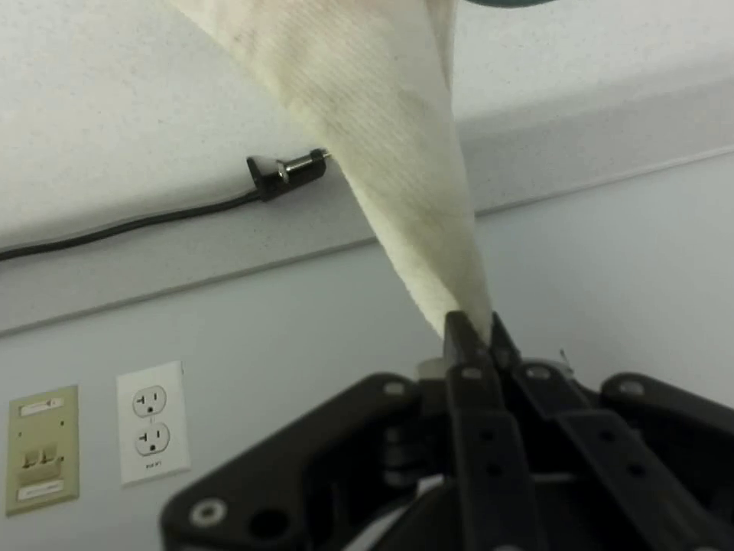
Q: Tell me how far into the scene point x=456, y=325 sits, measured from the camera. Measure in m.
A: Maybe 0.156 metres.
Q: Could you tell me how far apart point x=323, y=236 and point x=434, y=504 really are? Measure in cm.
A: Best guess: 54.1 centimetres.
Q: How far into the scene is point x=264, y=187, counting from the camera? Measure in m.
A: 0.627 metres or so.
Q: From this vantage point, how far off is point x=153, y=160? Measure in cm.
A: 59.0 centimetres, roughly.
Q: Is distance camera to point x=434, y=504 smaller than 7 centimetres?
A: no
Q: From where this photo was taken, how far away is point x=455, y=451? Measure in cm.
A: Maybe 9.4 centimetres.
